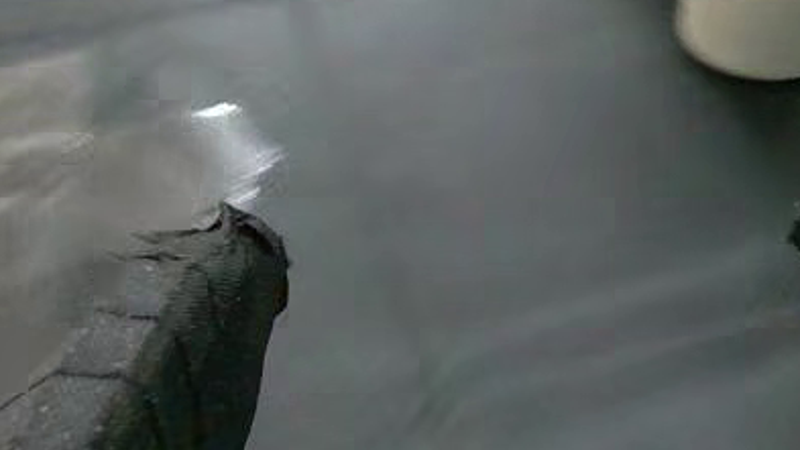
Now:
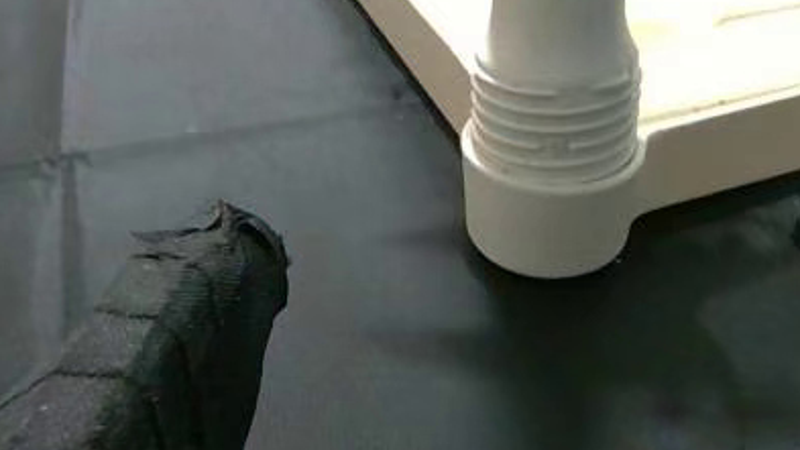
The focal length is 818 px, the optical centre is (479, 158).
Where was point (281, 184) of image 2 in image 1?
[494, 5]
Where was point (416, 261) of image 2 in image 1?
[640, 70]
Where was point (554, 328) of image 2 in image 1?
[787, 126]
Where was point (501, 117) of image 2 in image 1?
out of view
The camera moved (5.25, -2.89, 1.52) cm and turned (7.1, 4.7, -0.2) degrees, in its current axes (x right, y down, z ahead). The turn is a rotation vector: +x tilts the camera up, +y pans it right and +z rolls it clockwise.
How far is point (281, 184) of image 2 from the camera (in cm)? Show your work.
Same point in image 1: (494, 5)
Lens distortion: small
Corrected for the turn = (494, 5) rotated by (-7.1, -4.7, 0.2) degrees = (427, 108)
Shift in x = 427 - 281 = 146 px
Pixels from centre = 427 - 479 = -52 px
Depth = (focal length * move right - pixels from centre * move ahead) / shift = (818 * 5.25 - (-52) * 1.52) / 146 = (4294.5 - (-79.04)) / 146 = 4373.54 / 146 = 30.0 cm
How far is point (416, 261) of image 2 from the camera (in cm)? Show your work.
Same point in image 1: (640, 70)
Lens distortion: small
Corrected for the turn = (640, 70) rotated by (-7.1, -4.7, 0.2) degrees = (571, 173)
Shift in x = 571 - 416 = 155 px
Pixels from centre = 571 - 479 = 92 px
Depth = (focal length * move right - pixels from centre * move ahead) / shift = (818 * 5.25 - 92 * 1.52) / 155 = (4294.5 - 139.84) / 155 = 4154.66 / 155 = 26.8 cm
